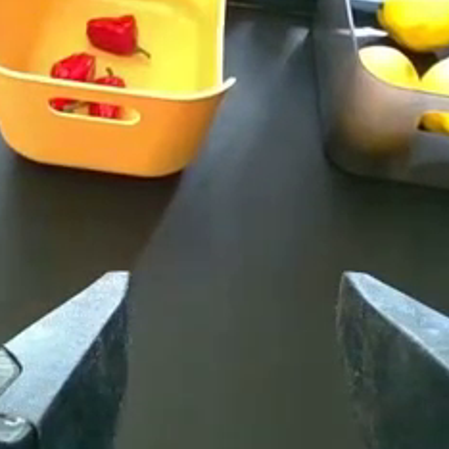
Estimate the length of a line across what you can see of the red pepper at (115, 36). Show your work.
Physical size ≈ 3.4 cm
Edge pixels: (89, 36), (137, 36)
Apparent size = 137 − 89 = 48 px
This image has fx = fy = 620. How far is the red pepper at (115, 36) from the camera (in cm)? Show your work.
Distance = focal length × physical size / apparent size = 620 × 3.4 / 48 = 43.9 cm
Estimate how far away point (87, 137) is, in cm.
33.9
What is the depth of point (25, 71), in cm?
40.3
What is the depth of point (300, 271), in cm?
34.7
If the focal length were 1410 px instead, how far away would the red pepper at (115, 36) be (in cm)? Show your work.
Distance = focal length × physical size / apparent size = 1410 × 3.4 / 48 = 99.9 cm
